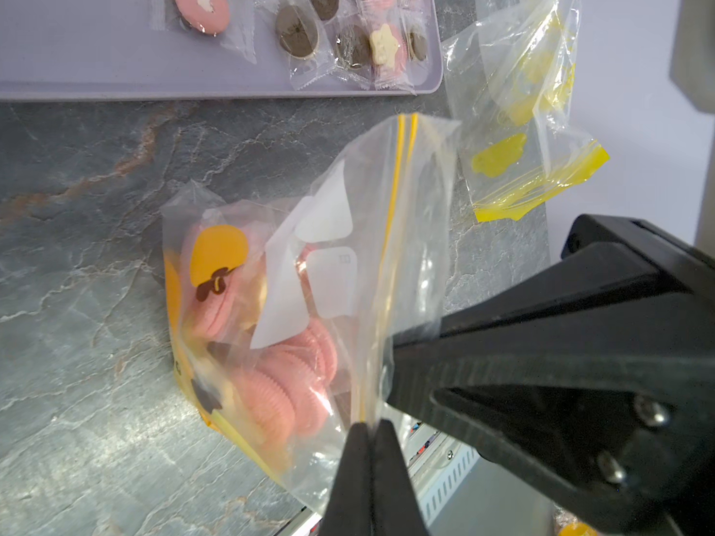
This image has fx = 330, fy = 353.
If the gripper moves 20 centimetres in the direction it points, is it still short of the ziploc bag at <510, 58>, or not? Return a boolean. true
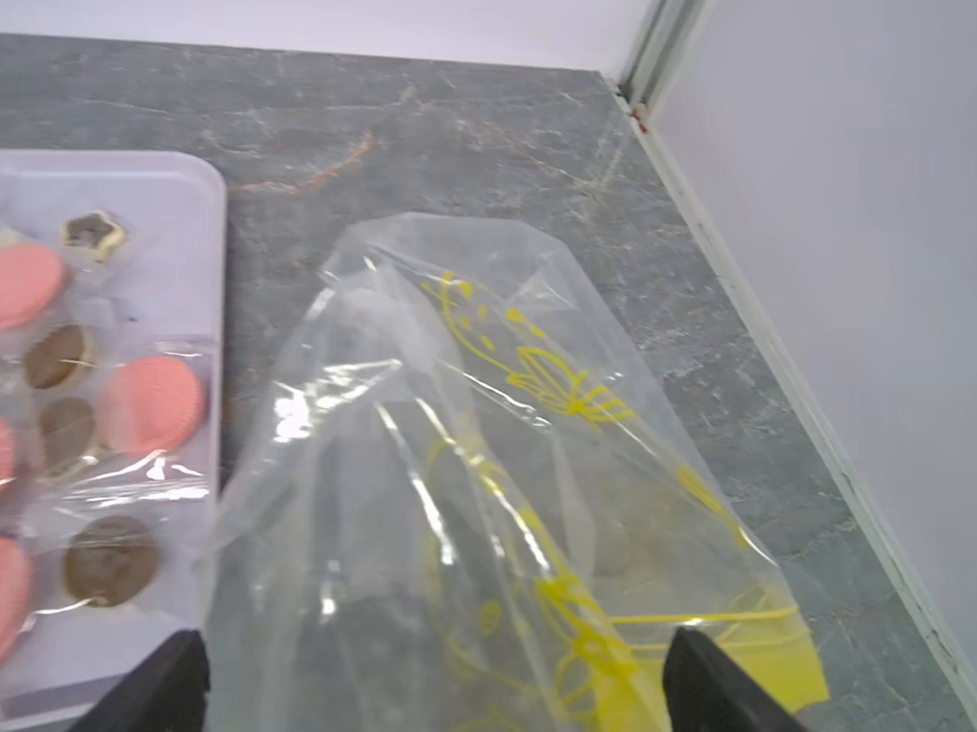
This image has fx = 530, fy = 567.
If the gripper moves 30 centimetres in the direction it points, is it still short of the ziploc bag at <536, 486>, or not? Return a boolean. false
